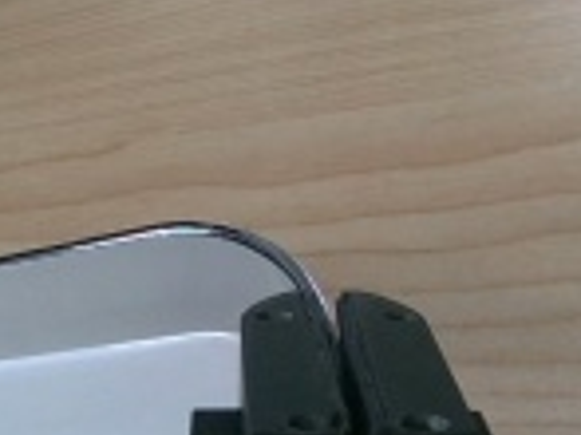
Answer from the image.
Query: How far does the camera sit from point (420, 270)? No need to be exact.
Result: It's about 16 cm away.
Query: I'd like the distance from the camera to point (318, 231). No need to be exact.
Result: Estimated at 18 cm.
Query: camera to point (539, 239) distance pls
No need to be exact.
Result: The camera is 16 cm from point (539, 239).
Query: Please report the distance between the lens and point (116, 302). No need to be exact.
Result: 18 cm, roughly.
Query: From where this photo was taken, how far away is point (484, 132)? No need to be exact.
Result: 18 cm.
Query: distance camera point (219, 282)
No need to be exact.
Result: About 17 cm from the camera.
